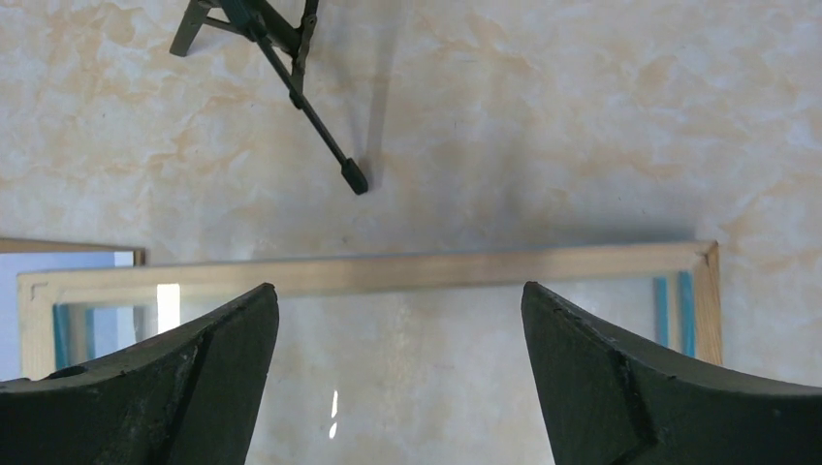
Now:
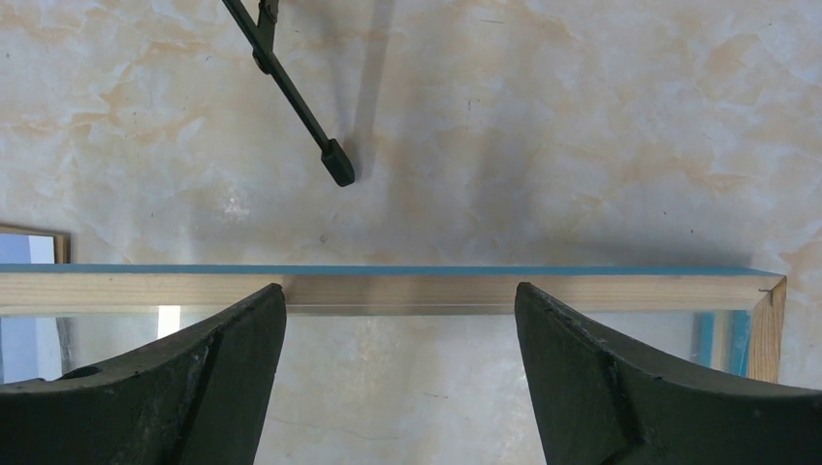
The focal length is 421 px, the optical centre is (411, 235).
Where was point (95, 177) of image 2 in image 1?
[165, 203]
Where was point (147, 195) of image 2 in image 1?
[206, 214]
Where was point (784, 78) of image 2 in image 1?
[700, 86]
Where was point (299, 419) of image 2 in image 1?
[329, 395]
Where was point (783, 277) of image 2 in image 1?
[715, 243]
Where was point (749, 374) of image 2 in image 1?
[697, 324]
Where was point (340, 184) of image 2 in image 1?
[357, 193]
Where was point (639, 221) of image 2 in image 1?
[599, 206]
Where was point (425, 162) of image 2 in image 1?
[423, 172]
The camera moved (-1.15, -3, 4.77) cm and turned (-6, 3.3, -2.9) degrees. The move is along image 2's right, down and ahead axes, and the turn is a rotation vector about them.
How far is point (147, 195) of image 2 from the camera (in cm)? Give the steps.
In image 1: (206, 214)
Lens distortion: small
With the camera's turn undone = (206, 214) rotated by (6, -3.3, 2.9) degrees = (175, 157)
Disparity in y = 157 - 195 = -38 px
Pixels from centre = 157 - 235 = -78 px
Depth = (focal length × move down - pixels from centre × move ahead) / disparity = (421 × (-3) - (-78) × 4.77) / (-38) = (-1263 - (-372.06)) / (-38) = -890.94 / (-38) = 23.4 cm
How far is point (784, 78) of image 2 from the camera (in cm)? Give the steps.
In image 1: (700, 86)
Lens distortion: small
With the camera's turn undone = (700, 86) rotated by (6, -3.3, 2.9) degrees = (685, 56)
Disparity in x = 685 - 784 = -99 px
Pixels from centre = 685 - 411 = 274 px
Depth = (focal length × move right - pixels from centre × move ahead) / disparity = (421 × (-1.15) - 274 × 4.77) / (-99) = (-484.15 - 1306.98) / (-99) = -1791.13 / (-99) = 18.1 cm
